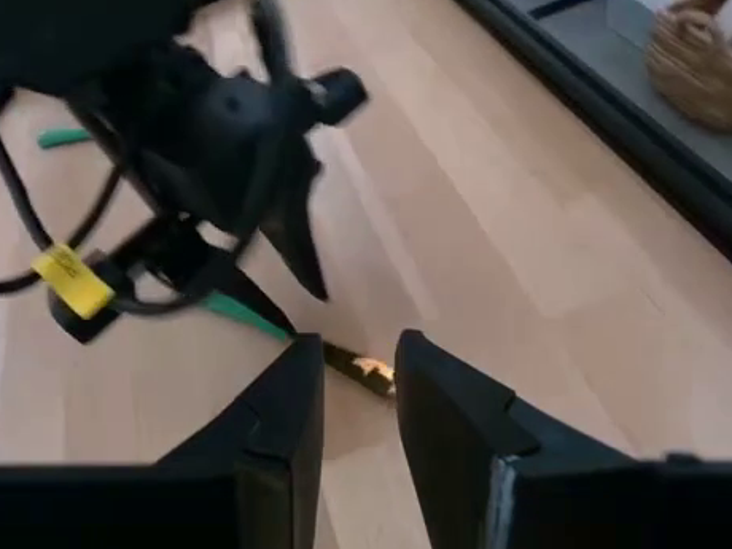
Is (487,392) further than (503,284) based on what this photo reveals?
No

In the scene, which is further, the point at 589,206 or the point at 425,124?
the point at 425,124

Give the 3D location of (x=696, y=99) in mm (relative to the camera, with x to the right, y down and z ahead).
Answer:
(878, -469, 1485)

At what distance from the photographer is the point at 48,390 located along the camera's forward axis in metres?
0.307

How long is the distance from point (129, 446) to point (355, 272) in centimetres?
16.6

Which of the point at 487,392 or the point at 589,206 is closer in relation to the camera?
the point at 487,392

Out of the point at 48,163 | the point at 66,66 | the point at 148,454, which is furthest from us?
the point at 48,163

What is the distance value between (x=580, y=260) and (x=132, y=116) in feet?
0.804

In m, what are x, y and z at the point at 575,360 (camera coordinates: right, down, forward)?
(0.104, 0.043, 0.272)

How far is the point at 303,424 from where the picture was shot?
2.71 inches

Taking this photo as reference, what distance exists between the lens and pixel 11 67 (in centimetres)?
13.5

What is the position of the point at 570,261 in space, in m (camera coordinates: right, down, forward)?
(0.114, -0.007, 0.307)

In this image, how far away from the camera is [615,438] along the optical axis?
24.8 cm

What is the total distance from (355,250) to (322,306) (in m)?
0.045

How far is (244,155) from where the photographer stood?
7.20 inches

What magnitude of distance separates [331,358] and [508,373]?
0.093m

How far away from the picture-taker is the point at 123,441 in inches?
11.01

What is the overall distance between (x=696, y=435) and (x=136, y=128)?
27.3cm

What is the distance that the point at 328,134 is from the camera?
0.408 meters

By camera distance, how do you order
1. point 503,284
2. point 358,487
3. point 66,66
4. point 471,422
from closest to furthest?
point 471,422
point 66,66
point 358,487
point 503,284

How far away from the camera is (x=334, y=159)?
0.389 meters

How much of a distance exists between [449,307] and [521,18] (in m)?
0.268

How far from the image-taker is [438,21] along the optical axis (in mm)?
474
